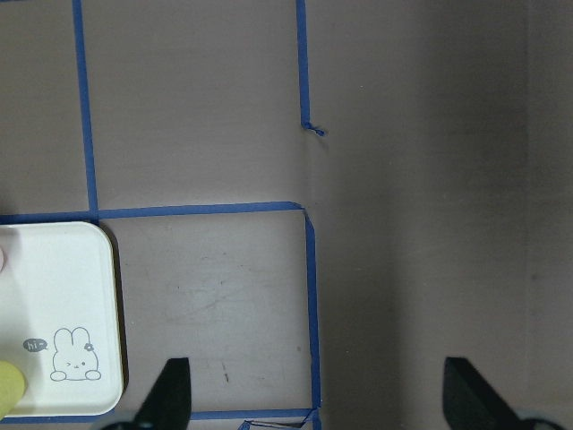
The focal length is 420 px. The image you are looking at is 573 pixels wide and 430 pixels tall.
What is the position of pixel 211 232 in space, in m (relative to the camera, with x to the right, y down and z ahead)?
(-0.086, 0.018, 0.463)

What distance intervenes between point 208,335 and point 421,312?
0.242m

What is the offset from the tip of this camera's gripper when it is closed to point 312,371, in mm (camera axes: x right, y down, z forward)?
(14, 119, 313)

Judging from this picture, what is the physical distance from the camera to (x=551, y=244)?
455mm

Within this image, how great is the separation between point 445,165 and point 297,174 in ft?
0.526

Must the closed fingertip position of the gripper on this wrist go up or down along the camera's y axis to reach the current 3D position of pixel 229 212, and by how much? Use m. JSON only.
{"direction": "up", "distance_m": 0.062}

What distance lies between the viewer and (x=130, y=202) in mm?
463

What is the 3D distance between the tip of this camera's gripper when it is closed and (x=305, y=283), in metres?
0.306

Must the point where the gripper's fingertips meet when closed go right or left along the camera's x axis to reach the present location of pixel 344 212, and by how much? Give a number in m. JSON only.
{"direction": "right", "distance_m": 0.049}

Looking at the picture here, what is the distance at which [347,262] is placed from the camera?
18.19 inches

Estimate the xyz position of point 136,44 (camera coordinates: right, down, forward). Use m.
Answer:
(-0.164, -0.186, 0.448)

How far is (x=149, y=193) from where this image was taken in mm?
461

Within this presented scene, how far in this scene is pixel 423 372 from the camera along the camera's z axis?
47.0 centimetres

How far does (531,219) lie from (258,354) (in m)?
0.338

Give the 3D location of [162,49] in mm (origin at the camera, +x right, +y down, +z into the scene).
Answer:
(-136, -180, 447)

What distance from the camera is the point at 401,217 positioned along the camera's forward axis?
456 millimetres

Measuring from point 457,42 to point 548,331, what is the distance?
33.4cm

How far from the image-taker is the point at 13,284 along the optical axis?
18.58 inches

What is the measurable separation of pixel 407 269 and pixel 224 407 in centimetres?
26.3

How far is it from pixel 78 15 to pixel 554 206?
556 mm

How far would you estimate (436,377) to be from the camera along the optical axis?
1.544 ft

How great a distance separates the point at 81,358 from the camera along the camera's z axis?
477 millimetres
